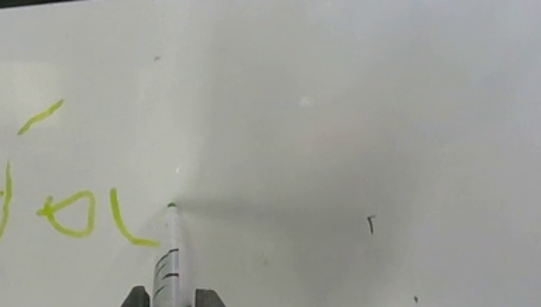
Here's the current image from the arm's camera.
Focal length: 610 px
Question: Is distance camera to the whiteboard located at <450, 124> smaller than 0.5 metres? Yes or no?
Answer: yes

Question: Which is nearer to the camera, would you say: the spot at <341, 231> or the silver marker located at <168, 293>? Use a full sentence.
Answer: The spot at <341, 231> and the silver marker located at <168, 293> differ in depth, and the closer of them is the silver marker located at <168, 293>.

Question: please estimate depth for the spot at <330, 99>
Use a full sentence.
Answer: The spot at <330, 99> lies at roughly 0.203 metres from the camera.

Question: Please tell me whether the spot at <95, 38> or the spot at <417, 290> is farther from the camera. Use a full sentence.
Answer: Checking the spot at <95, 38> against the spot at <417, 290>, the farther from the camera turns out to be the spot at <417, 290>.

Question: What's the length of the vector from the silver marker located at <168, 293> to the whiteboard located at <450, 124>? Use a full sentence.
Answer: As the crow flies, the silver marker located at <168, 293> to the whiteboard located at <450, 124> is 0.116 metres.

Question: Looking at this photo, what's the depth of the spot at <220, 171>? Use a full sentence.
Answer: Along the camera's viewing axis, the spot at <220, 171> is 0.208 metres out.

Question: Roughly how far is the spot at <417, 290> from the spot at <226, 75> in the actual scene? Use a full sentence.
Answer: The distance of the spot at <417, 290> from the spot at <226, 75> is about 0.114 metres.

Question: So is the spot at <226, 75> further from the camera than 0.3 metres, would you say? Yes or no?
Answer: no

